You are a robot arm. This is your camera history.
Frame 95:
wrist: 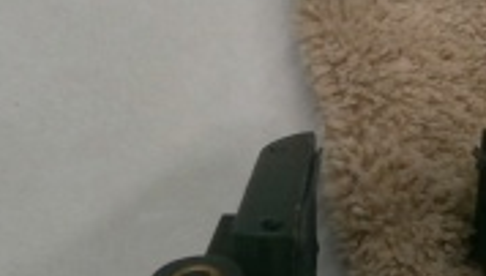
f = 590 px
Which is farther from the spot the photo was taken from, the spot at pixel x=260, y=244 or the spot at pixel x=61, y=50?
The spot at pixel x=61, y=50 is deeper.
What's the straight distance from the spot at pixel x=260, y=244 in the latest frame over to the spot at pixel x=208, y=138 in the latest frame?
I get 55 mm.
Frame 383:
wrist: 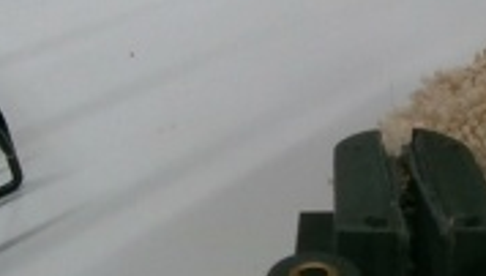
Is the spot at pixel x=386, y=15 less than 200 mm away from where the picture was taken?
No
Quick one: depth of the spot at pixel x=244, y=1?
Its depth is about 390 mm.
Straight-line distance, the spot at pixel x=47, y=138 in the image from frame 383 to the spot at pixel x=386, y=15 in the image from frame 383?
Around 220 mm, point to point.
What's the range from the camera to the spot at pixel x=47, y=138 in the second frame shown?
Estimated at 299 mm.
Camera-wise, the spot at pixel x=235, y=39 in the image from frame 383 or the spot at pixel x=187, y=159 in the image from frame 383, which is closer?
The nearer one is the spot at pixel x=187, y=159 in the image from frame 383.
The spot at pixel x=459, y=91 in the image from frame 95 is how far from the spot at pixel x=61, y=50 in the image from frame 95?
That's roughly 81 mm.
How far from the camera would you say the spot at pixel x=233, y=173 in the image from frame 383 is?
284 mm from the camera.
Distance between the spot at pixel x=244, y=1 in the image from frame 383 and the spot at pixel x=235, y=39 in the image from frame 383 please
Approximately 42 mm.
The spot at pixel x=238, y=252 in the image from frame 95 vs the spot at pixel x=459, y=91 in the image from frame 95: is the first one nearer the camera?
Yes
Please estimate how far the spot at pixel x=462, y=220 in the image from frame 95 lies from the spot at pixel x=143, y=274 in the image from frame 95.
About 57 mm.
